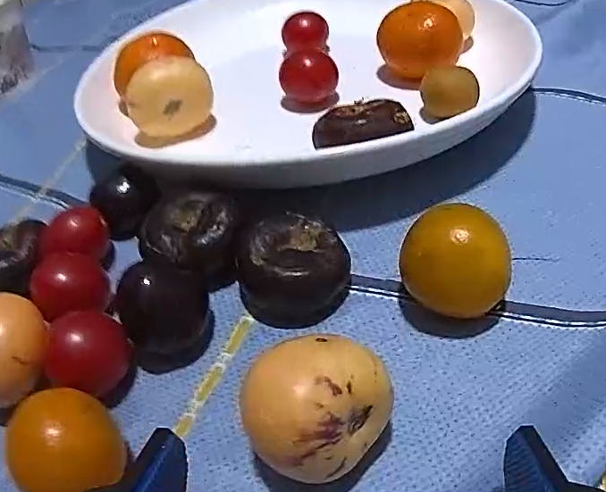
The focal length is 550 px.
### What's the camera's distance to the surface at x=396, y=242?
21.3 cm.

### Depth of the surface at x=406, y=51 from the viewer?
27.0 cm.

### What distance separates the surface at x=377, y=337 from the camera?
18.2 cm.

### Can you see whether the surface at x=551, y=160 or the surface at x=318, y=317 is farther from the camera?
The surface at x=551, y=160.

